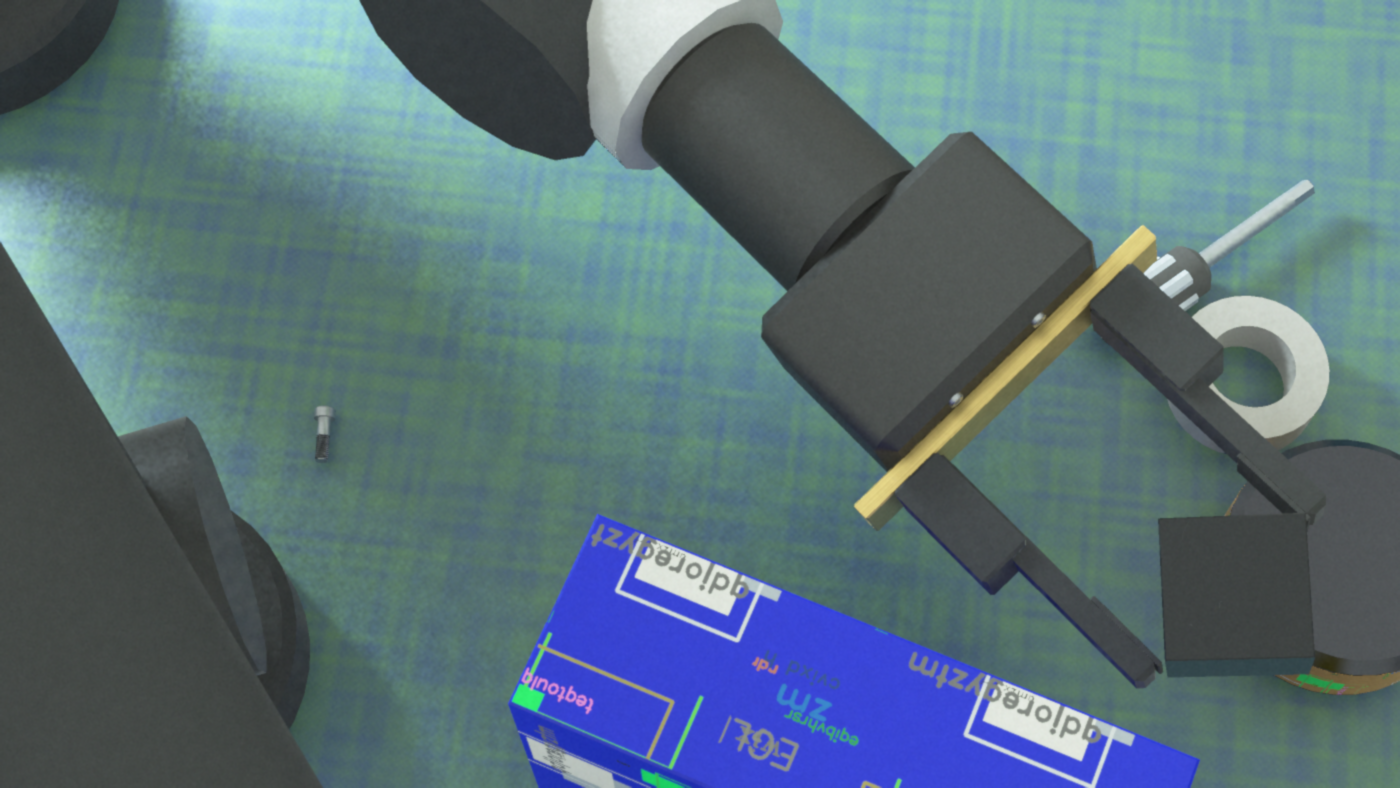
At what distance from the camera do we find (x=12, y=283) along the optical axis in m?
0.40

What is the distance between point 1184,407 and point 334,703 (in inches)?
12.40

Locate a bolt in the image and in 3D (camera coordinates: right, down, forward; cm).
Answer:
[323, 431], at (-13.7, 1.4, 81.2)

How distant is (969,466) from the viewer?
0.81 m

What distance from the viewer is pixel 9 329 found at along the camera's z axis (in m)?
0.39

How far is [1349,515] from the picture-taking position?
766mm

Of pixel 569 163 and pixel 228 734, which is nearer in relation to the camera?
pixel 228 734

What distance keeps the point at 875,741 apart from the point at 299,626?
267 mm

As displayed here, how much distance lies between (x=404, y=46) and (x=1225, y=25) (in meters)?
0.34

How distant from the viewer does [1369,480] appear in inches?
30.35

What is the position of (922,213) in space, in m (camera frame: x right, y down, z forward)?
(0.067, -0.054, 0.667)

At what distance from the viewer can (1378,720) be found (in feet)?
2.54

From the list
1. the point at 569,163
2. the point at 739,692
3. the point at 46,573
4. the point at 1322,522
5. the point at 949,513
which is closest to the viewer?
the point at 46,573

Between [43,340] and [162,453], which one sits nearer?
[43,340]

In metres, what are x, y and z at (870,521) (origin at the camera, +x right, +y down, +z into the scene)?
(0.051, 0.038, 0.668)

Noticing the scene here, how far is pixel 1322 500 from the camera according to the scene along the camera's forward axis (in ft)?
2.09

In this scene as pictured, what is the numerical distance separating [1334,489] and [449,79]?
334mm

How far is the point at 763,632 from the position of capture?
0.58 meters
